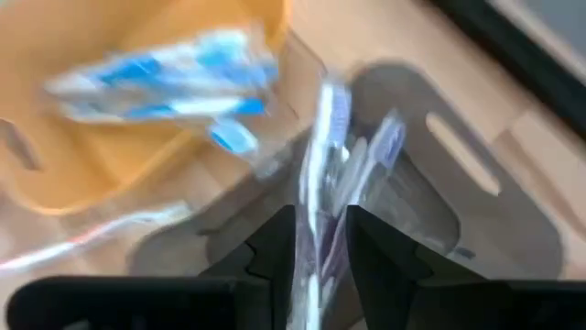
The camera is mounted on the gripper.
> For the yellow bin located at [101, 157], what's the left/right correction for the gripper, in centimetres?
left by 17 cm
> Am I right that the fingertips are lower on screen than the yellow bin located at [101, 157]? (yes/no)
yes
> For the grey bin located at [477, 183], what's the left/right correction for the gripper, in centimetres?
right by 13 cm
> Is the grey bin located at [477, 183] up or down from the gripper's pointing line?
down
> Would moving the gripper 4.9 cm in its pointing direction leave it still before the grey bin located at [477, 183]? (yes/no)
yes
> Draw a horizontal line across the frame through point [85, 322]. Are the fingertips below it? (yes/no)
no
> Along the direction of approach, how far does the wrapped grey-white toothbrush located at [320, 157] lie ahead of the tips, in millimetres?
about 61 mm
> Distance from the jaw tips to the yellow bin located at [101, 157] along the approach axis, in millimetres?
about 140 mm
